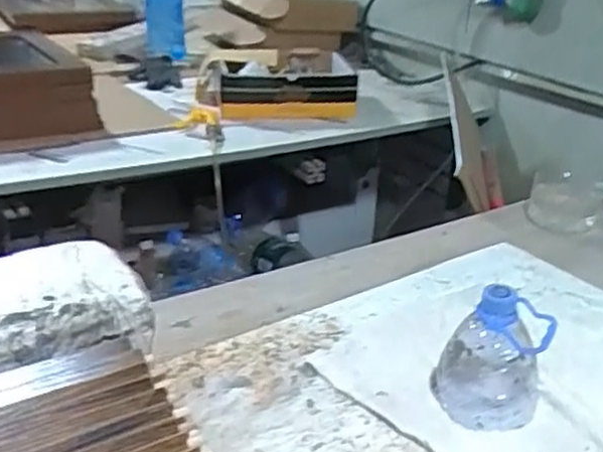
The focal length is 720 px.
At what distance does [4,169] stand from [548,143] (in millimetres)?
1102

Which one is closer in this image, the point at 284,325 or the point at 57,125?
the point at 284,325

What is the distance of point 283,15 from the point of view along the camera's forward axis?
1913 millimetres

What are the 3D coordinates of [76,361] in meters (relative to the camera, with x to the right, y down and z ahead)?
(-0.205, 0.124, 0.661)

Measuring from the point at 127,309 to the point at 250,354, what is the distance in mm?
139

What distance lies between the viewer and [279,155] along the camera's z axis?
1544mm

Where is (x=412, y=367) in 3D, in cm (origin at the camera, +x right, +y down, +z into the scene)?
(11.4, 14.7, 72.9)

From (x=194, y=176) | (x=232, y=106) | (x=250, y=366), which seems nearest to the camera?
(x=250, y=366)

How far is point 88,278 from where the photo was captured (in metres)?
0.708

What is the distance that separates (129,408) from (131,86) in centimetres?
154.9

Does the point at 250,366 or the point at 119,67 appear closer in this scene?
the point at 250,366

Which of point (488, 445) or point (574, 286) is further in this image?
point (574, 286)

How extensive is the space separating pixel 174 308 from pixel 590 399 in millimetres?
469

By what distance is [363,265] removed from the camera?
952 millimetres

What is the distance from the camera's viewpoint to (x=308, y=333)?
791 millimetres

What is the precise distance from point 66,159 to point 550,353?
96.3cm

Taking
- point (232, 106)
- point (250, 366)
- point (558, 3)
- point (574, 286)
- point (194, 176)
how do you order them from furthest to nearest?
point (194, 176) → point (232, 106) → point (558, 3) → point (574, 286) → point (250, 366)

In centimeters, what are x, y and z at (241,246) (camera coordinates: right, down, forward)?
(-16.6, 5.7, 199.8)

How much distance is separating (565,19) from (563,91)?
0.495 feet

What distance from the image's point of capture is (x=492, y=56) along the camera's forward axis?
155.6 centimetres

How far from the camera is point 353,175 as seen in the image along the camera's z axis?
6.362 ft

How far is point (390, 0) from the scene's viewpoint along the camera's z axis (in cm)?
147.9

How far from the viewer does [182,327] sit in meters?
0.820
